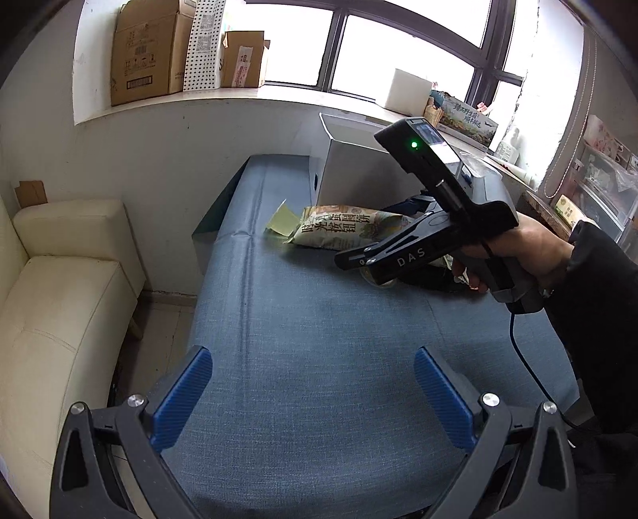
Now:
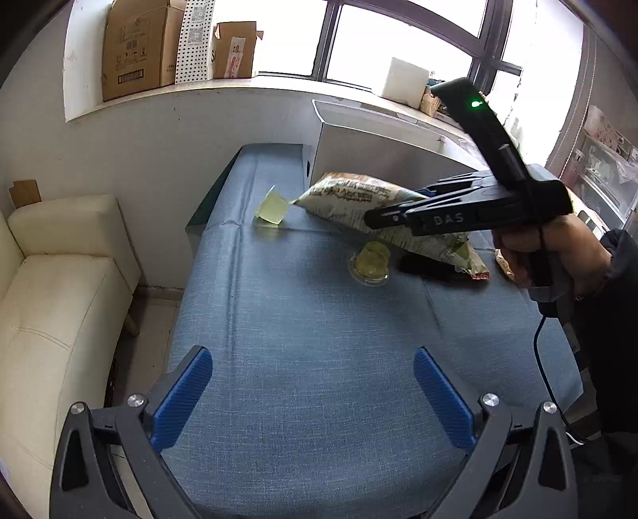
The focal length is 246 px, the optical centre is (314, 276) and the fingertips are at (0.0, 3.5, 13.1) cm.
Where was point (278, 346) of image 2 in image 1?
[289, 351]
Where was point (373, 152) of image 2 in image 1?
[378, 169]
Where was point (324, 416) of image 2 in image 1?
[331, 416]
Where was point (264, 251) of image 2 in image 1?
[275, 261]
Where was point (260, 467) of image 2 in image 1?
[272, 463]
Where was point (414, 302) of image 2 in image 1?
[415, 311]
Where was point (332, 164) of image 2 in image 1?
[339, 180]
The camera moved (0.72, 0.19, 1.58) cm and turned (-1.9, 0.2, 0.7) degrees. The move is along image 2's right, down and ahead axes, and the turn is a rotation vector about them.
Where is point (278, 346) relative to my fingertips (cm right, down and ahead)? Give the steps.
In image 1: (289, 351)
Lens distortion: small
With the camera's turn undone = (289, 351) rotated by (1.9, -0.2, -0.7) degrees = (289, 342)
Disparity in x = 289 − 278 = 11 px
Pixels from centre = 289 − 314 = -25 px
Depth = (focal length × move right − pixels from centre × move ahead) / disparity = (246 × 0.72 − (-25) × 1.58) / 11 = (177.12 − (-39.5)) / 11 = 216.62 / 11 = 19.7 cm
Right of the camera ≈ -3.0 cm
Down from the camera ≈ 5.7 cm
Offset = (right, down, depth) − fingertips = (-3.0, 5.7, 19.7) − (0.0, 3.5, 13.1) = (-3.0, 2.2, 6.6) cm
Between the fingers? no
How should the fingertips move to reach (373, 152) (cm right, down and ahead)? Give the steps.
In image 1: (378, 169)
Lens distortion: too large to triangulate
Depth ≈ 25.5 cm
Right of the camera ≈ 6.9 cm
Down from the camera ≈ -14.6 cm
Offset = (right, down, depth) − fingertips = (6.9, -14.6, 25.5) − (0.0, 3.5, 13.1) = (6.9, -18.1, 12.4) cm
Between the fingers? no
